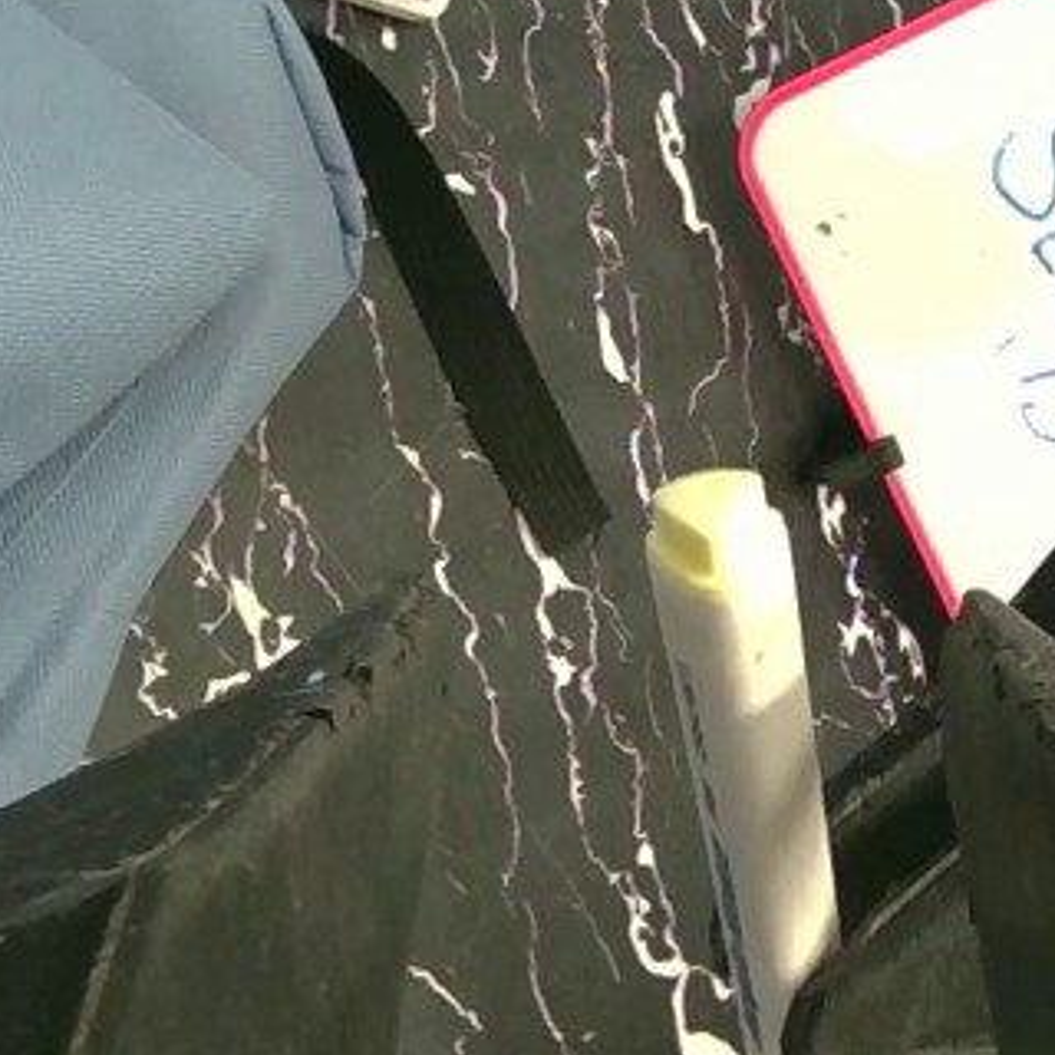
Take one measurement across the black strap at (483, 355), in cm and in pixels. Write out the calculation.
Physical size ≈ 16.7 cm
Opposite edges: (335, 45), (572, 542)
Apparent size = sqrt((572 - 335)^2 + (542 - 45)^2) = 551 px
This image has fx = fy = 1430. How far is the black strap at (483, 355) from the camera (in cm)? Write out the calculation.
Distance = focal length * physical size / apparent size = 1430 * 16.7 / 551 = 43.3 cm
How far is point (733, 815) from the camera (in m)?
0.141
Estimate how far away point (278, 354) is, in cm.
27.0
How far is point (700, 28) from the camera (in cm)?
54.3
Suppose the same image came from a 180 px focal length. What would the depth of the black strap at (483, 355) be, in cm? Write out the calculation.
Distance = focal length * physical size / apparent size = 180 * 16.7 / 551 = 5.5 cm
